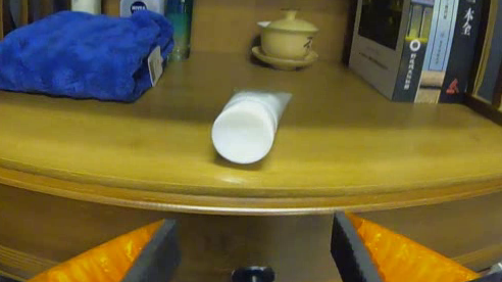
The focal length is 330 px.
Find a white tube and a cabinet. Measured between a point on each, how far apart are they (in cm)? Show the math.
White tube: at (247, 126), depth ≈ 19.8 cm
Cabinet: at (247, 243), depth ≈ 17.9 cm
Gap across the image ≈ 8.0 cm
Depth gap = 19.8 - 17.9 = 1.9 cm
Distance = sqrt(gap across the image^2 + depth gap^2) = sqrt(8.0^2 + 1.9^2) = 8.2 cm
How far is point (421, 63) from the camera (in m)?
0.345
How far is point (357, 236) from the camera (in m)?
0.120
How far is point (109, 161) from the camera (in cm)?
19.1
